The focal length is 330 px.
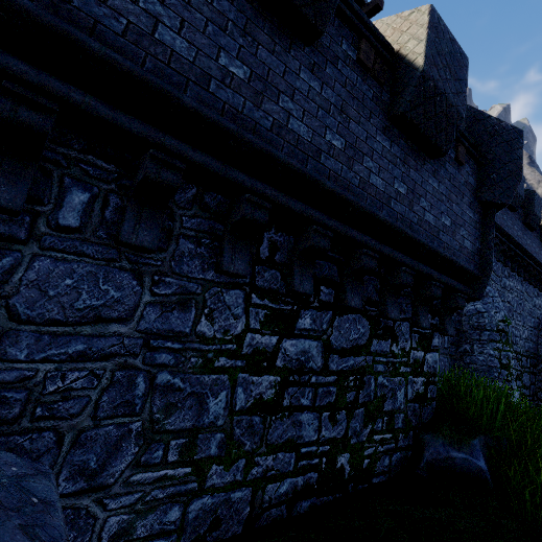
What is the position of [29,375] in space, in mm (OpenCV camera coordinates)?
(-1827, 787, 2688)

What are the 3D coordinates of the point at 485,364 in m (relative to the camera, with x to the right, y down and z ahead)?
(8.07, 3.52, 12.28)

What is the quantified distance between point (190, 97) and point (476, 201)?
6214mm

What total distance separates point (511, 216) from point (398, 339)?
1448 cm

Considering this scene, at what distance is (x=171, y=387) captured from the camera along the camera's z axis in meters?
3.33

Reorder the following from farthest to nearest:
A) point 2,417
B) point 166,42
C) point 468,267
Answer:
1. point 468,267
2. point 166,42
3. point 2,417

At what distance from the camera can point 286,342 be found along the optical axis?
419 centimetres

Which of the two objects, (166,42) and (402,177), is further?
(402,177)

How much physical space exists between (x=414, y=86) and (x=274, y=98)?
7.78ft

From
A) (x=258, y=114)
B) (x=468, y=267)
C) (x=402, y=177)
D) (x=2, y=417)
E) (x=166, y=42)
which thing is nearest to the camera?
(x=2, y=417)

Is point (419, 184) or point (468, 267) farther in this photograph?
point (468, 267)

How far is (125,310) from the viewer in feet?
10.1

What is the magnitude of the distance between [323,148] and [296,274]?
5.12 ft

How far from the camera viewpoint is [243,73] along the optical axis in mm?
3309

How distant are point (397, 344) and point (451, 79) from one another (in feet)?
14.3

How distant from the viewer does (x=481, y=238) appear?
6714 mm

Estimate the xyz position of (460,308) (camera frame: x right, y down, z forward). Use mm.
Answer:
(3738, 731, 6423)

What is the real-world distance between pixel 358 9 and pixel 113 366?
17.7ft

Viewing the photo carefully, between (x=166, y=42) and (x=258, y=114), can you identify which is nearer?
(x=166, y=42)

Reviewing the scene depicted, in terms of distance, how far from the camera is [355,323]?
4.99 meters

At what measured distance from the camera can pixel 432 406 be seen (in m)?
6.28

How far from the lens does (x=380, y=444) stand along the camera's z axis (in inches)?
208

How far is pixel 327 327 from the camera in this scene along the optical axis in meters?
4.63
